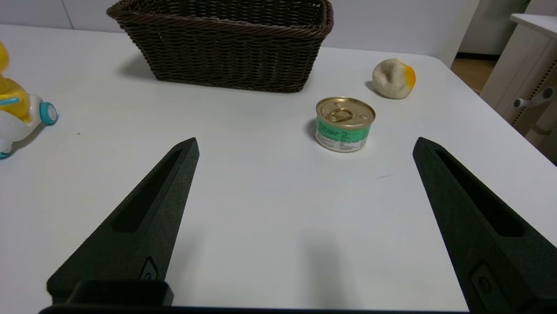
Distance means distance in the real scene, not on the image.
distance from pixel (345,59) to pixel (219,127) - 35.0 cm
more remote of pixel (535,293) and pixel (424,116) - Pixel (424,116)
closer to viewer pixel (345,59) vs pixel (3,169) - Pixel (3,169)
